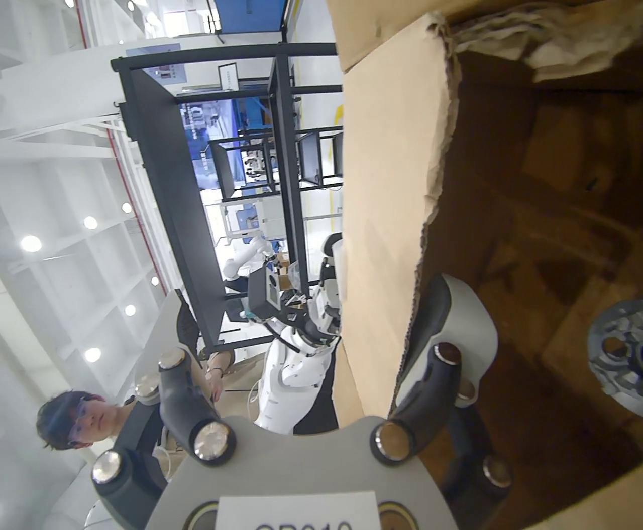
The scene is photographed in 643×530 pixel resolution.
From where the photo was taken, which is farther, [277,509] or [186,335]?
[186,335]

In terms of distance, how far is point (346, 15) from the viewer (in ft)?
0.357

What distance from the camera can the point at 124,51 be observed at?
288.8cm

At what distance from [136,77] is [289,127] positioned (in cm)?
35.8

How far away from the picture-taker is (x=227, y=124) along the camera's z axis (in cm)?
319.1

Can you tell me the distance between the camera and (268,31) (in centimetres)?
310.3

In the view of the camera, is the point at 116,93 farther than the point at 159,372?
Yes

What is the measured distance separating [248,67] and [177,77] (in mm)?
971

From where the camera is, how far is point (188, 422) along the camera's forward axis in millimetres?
64

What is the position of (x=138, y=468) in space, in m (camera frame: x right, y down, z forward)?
(-0.046, 0.055, 0.062)

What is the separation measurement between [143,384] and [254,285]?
24.0 cm

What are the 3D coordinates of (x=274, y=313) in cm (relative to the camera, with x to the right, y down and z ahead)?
(-4.7, 6.6, 30.8)

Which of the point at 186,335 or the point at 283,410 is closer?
the point at 186,335

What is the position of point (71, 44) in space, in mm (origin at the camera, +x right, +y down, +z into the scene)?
(-3547, -3261, 3159)

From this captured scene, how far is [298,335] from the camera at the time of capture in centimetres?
36.5

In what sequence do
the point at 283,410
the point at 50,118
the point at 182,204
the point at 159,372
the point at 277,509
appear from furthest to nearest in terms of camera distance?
1. the point at 50,118
2. the point at 182,204
3. the point at 283,410
4. the point at 159,372
5. the point at 277,509

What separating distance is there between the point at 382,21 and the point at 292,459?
0.471 feet

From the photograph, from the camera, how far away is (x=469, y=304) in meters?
0.080

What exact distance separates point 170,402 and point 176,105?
38.39 inches

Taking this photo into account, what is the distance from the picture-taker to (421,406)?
0.064 metres

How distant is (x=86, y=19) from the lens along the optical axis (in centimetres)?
293.2

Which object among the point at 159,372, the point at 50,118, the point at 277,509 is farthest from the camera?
the point at 50,118

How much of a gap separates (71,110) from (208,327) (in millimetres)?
4278
